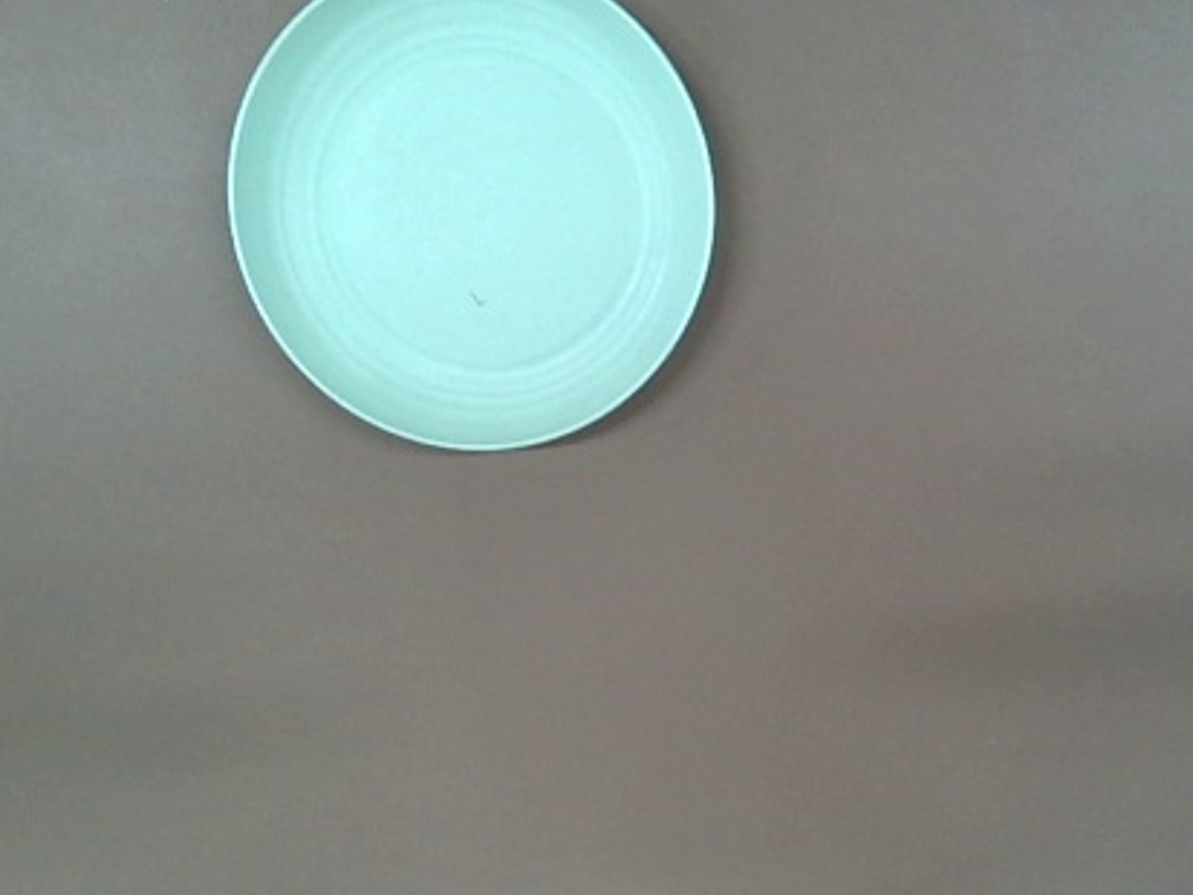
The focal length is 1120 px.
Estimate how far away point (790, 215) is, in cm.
54.3
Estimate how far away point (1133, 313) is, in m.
0.554
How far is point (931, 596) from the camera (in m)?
0.589
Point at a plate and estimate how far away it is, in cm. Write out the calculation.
Pixel: (475, 194)
Edge pixels: (229, 199), (712, 199)
Size in the image = 712 - 229 = 483 px
Physical size ~ 22.6 cm
Depth = focal length * physical size / size in the image = 1120 * 22.6 / 483 = 52.4 cm
